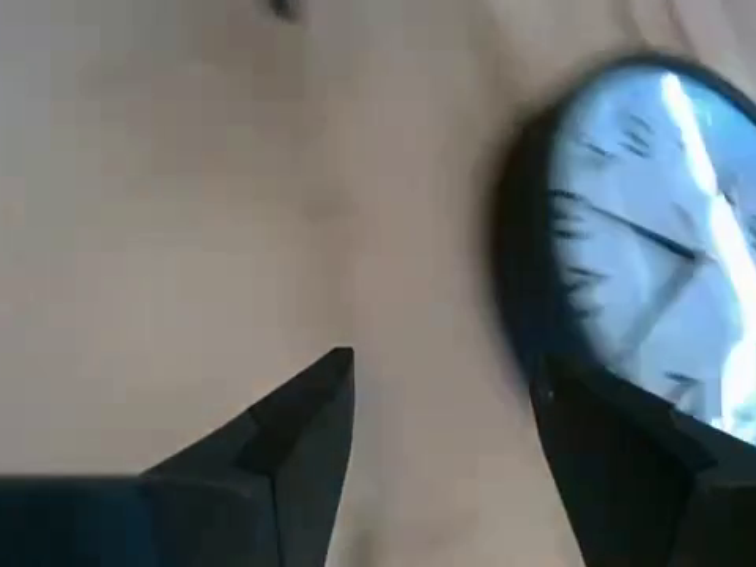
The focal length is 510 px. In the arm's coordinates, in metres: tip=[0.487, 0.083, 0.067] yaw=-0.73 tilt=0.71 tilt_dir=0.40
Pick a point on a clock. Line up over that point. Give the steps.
Clock: pixel (667, 148)
Spot straight below the gripper: (351, 394)
Error right in the picture: about 0.156 m
Error up in the picture: about 0.125 m
Picture right, in the arm's axes = (cos(yaw), sin(yaw)) = (cos(-0.73), sin(-0.73)) = (0.745, -0.667)
Picture up, in the arm's axes = (-sin(yaw), cos(yaw)) = (0.667, 0.745)
Move = error right * picture right + error up * picture up = 0.156 * (0.745, -0.667) + 0.125 * (0.667, 0.745) = (0.200, -0.011) m
New position = tip + move = (0.487, 0.083) + (0.200, -0.011) = (0.687, 0.072) m
Distance to move = sqrt(0.200^2 + (-0.011)^2) = 0.200 m
Lined up to begin with (within 0.02 m)? 0.200 >= 0.02, so no
